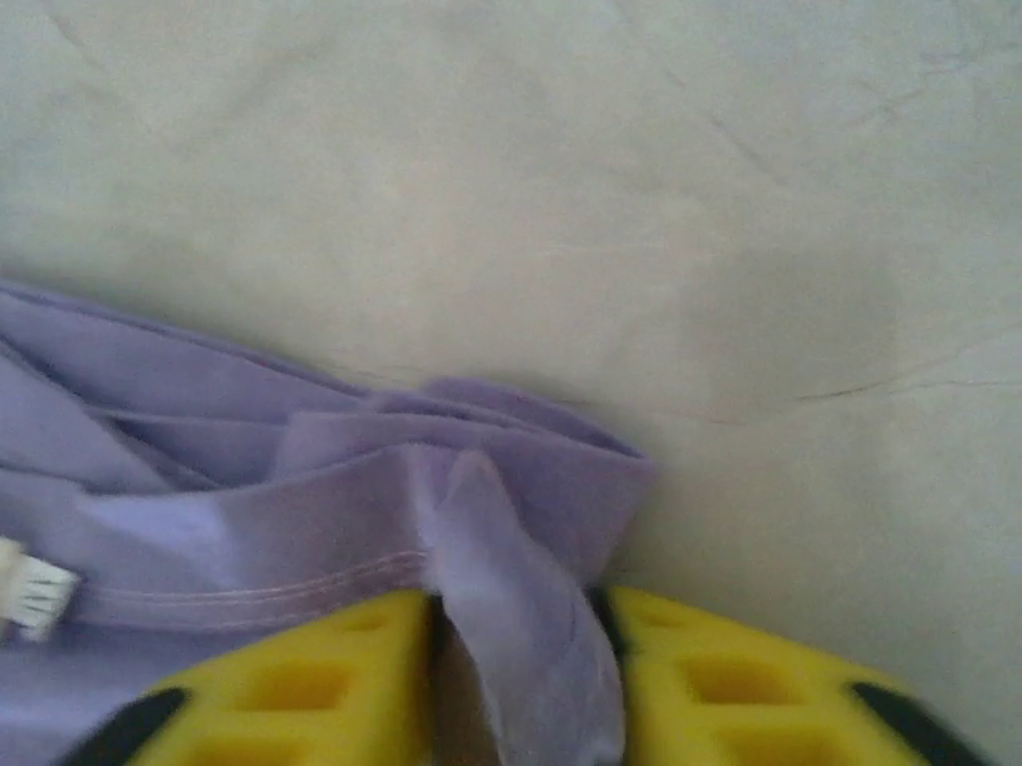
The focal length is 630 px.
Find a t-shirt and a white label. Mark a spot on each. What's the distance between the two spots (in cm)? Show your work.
T-shirt: at (241, 497), depth ≈ 10.6 cm
White label: at (32, 589), depth ≈ 11.0 cm
Offset in the image plane ≈ 4.3 cm
Depth offset = 11.0 − 10.6 = 0.4 cm
Total distance = √(offset in the image plane² + depth offset²) = √(4.3² + 0.4²) = 4.3 cm
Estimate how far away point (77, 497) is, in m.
0.114
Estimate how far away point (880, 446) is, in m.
0.084
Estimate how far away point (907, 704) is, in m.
0.060
